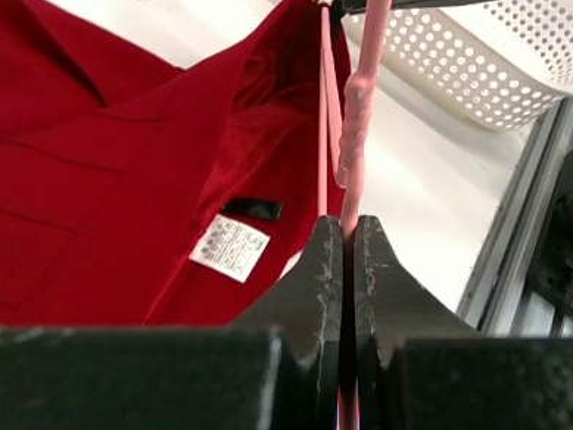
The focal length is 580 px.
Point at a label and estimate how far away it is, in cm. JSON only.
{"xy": [231, 248], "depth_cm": 30.5}
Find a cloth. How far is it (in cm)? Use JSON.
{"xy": [59, 164], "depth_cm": 30.3}
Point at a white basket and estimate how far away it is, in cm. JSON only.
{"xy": [497, 64], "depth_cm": 47.7}
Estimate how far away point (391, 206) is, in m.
0.428
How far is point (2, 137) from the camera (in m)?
0.308
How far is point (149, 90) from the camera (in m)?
0.373
